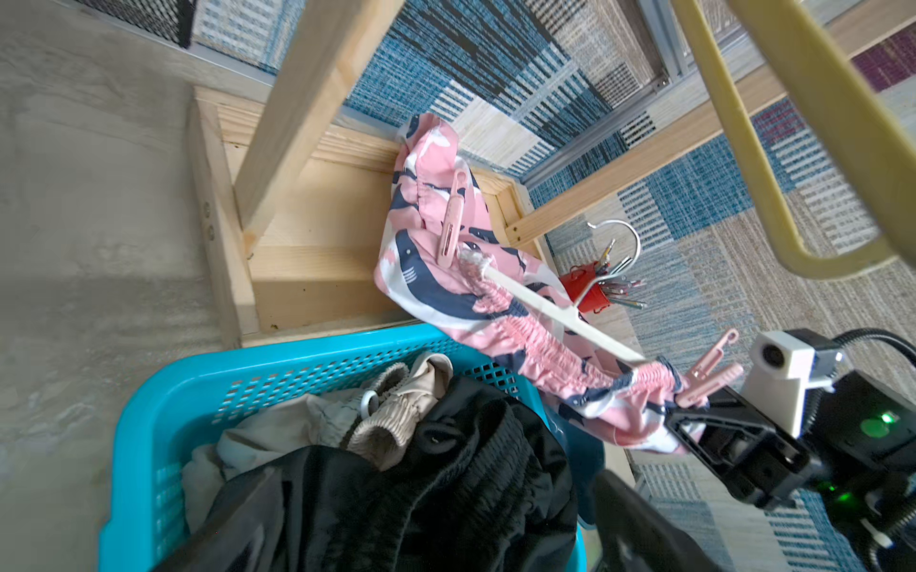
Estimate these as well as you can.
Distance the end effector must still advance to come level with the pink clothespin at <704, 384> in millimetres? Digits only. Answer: 167
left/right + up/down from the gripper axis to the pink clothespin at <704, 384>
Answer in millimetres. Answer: 249 to the right, 135 down
